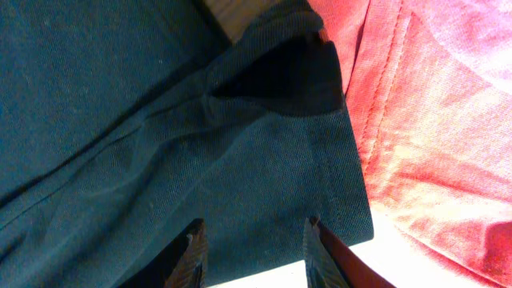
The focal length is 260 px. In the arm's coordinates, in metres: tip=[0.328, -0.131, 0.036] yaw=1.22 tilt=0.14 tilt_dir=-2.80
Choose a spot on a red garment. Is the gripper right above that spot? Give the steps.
Red garment: pixel (426, 48)
Spot straight below the gripper: (261, 182)
Error right in the image ~ 0.066 m
Error up in the image ~ 0.067 m
Image right, in the arm's axes = (cos(yaw), sin(yaw)) = (cos(1.22), sin(1.22)) = (0.344, 0.939)
Image up, in the arm's axes = (-sin(yaw), cos(yaw)) = (-0.939, 0.344)
Move = error right * image right + error up * image up = 0.066 * (0.344, 0.939) + 0.067 * (-0.939, 0.344) = (-0.040, 0.085) m
Goal = tip + move = (0.328, -0.131) + (-0.040, 0.085) = (0.288, -0.046) m
Distance to move = sqrt((-0.040)**2 + 0.085**2) = 0.094 m
Lined up (within 0.02 m)? 0.094 >= 0.02, so no
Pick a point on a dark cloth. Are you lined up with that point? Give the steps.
Dark cloth: pixel (230, 153)
Spot straight below the gripper: (261, 182)
Error right in the image ~ -0.017 m
Error up in the image ~ 0.016 m
Image right, in the arm's axes = (cos(yaw), sin(yaw)) = (cos(1.22), sin(1.22)) = (0.344, 0.939)
Image up, in the arm's axes = (-sin(yaw), cos(yaw)) = (-0.939, 0.344)
Move = error right * image right + error up * image up = -0.017 * (0.344, 0.939) + 0.016 * (-0.939, 0.344) = (-0.021, -0.010) m
Goal = tip + move = (0.328, -0.131) + (-0.021, -0.010) = (0.307, -0.141) m
Distance to move = sqrt((-0.021)**2 + (-0.010)**2) = 0.023 m
Lined up (within 0.02 m)? 0.023 >= 0.02, so no
